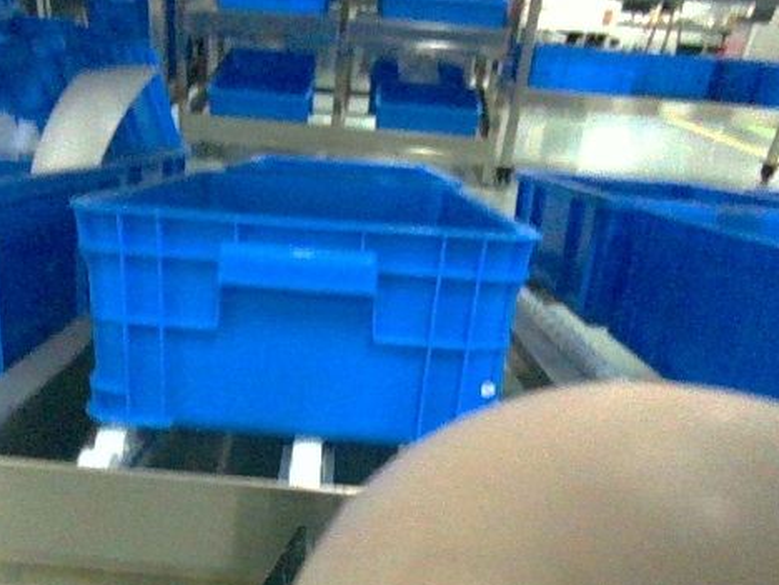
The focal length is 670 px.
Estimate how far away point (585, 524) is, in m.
0.065
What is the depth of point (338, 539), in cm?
8.2
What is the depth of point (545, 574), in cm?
6.3
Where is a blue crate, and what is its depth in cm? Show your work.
Pixel: (278, 294)
Opposite edges: (90, 284), (513, 312)
Size in pixels = √((513 - 90)² + (312 - 284)²) = 424 px
True size ≈ 29.7 cm
Distance = focal length · true size / size in pixels = 670 · 29.7 / 424 = 46.9 cm
